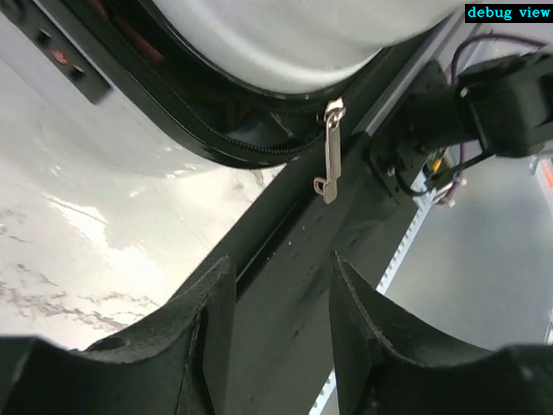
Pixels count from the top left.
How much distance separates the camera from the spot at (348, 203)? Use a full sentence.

In camera coordinates, the spot at (348, 203) has a depth of 15.0 inches.

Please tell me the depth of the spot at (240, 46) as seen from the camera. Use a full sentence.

The estimated depth of the spot at (240, 46) from the camera is 5.3 inches.

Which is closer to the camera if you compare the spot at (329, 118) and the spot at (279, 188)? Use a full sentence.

Between the spot at (329, 118) and the spot at (279, 188), the one that comes first in depth is the spot at (329, 118).

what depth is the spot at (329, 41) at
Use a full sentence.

The picture puts the spot at (329, 41) at a depth of 5.4 inches.

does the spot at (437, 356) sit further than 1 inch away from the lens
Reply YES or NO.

YES

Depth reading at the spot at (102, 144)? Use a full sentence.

From where the picture was taken, the spot at (102, 144) is about 9.8 inches away.

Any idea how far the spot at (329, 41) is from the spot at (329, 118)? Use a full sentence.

From the spot at (329, 41) to the spot at (329, 118) it is 2.3 inches.

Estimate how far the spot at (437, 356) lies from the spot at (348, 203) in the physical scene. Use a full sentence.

The spot at (348, 203) and the spot at (437, 356) sit about 12.7 inches from each other.

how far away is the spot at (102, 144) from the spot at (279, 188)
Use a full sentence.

The distance of the spot at (279, 188) from the spot at (102, 144) is about 5.5 inches.

